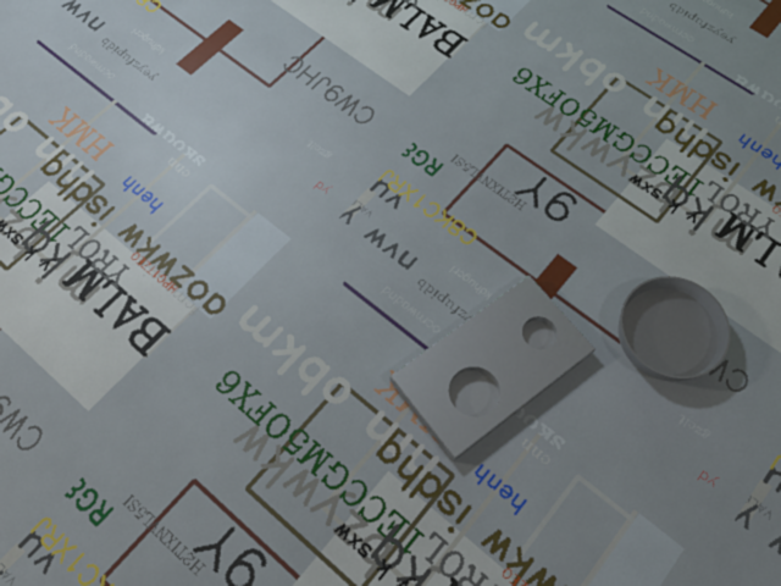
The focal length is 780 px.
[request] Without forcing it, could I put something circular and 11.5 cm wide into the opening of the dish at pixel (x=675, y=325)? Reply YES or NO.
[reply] NO.
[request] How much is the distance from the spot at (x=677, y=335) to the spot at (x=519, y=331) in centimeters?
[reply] 8.7
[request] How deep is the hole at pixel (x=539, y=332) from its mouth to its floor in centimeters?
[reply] 0.6
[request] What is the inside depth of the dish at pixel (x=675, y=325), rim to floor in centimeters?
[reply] 1.0
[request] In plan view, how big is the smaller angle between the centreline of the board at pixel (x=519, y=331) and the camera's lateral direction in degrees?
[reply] 37
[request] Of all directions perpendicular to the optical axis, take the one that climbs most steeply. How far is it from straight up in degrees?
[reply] 67
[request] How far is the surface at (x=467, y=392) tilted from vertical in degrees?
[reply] 90
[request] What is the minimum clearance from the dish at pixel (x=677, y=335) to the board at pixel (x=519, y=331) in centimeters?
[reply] 1.5
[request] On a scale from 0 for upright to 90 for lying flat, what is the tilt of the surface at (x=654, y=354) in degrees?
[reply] 90
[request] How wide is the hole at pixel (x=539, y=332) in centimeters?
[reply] 1.9
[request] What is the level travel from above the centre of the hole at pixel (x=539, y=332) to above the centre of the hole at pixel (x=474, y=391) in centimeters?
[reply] 4.8
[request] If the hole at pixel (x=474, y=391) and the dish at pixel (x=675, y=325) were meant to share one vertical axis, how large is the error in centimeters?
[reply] 11.2
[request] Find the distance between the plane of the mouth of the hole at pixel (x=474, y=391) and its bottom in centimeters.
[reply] 0.7
